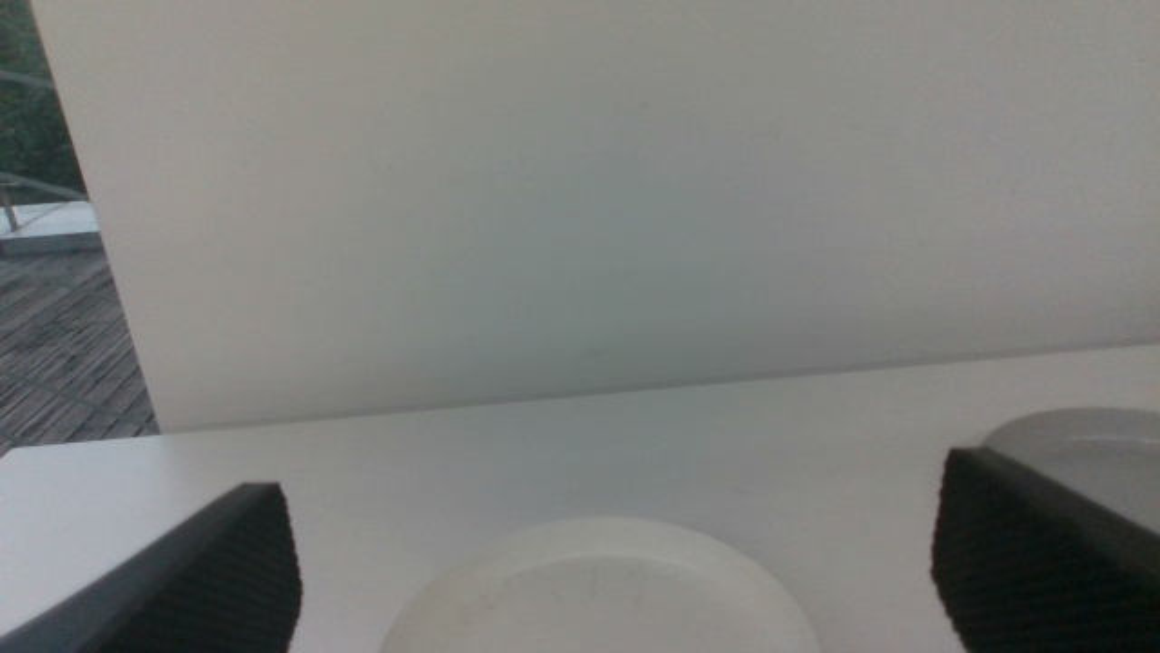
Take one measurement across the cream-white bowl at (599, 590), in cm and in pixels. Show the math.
Real size ~ 16.8 cm
Edge pixels: (428, 584), (782, 584)
Apparent size = 782 - 428 = 354 px
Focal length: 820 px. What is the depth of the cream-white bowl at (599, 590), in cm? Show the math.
Distance = focal length * real size / apparent size = 820 * 16.8 / 354 = 38.9 cm
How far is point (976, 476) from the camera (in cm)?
10.8
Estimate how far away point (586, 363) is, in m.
0.659
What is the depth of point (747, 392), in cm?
59.8
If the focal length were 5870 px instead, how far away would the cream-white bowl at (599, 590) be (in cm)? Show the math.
Distance = focal length * real size / apparent size = 5870 * 16.8 / 354 = 278.6 cm
